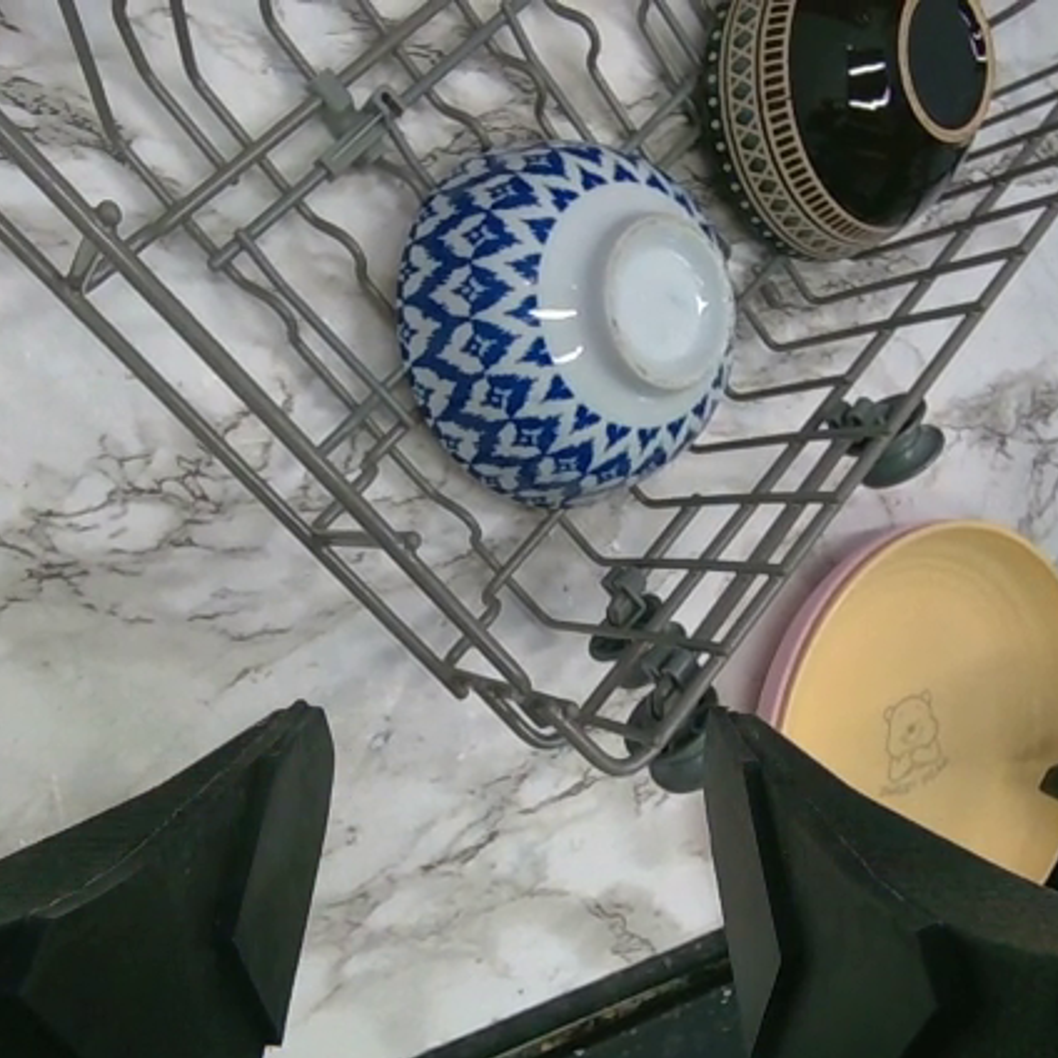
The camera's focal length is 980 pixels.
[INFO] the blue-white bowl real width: 9.7 centimetres
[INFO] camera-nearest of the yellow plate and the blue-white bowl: The blue-white bowl
